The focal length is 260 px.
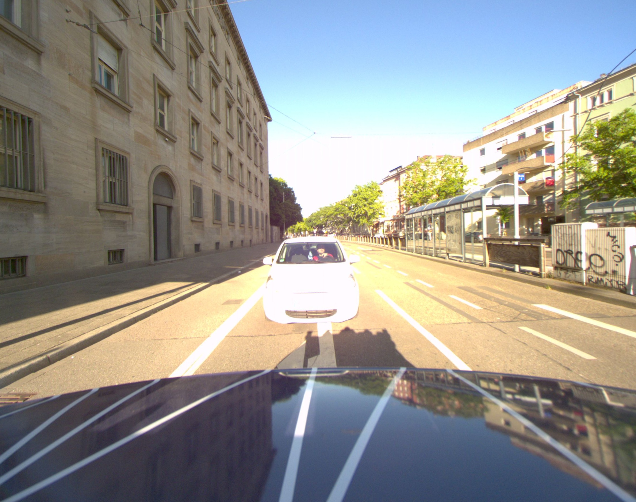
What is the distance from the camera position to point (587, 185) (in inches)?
919

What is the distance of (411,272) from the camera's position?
10.3 meters

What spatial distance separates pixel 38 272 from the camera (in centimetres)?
695

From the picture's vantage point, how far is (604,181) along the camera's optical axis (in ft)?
74.4

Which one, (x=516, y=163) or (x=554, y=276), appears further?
(x=516, y=163)

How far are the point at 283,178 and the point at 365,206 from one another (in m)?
21.2

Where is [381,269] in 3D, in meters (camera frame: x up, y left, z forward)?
(-0.78, -2.78, 11.59)

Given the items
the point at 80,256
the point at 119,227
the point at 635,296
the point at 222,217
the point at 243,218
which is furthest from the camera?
the point at 243,218

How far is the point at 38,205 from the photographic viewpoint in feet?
22.3

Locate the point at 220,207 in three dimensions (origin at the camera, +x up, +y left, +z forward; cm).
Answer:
(334, 753, 1985)

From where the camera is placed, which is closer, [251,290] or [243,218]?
[251,290]

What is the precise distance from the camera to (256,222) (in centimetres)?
3207

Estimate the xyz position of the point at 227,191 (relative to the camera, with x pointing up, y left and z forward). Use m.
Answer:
(4.96, 7.61, 21.55)

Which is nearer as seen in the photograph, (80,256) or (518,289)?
(518,289)

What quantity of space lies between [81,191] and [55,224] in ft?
4.61

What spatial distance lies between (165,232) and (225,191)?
29.3 ft

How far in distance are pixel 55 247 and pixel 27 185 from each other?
1787mm

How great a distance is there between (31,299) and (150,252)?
535 cm

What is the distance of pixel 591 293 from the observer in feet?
19.6

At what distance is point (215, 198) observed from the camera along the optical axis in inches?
742

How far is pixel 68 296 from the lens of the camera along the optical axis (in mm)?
6726

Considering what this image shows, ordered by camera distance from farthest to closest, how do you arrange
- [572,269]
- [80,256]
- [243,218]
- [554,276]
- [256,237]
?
1. [256,237]
2. [243,218]
3. [80,256]
4. [554,276]
5. [572,269]

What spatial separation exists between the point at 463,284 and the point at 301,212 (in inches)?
2506
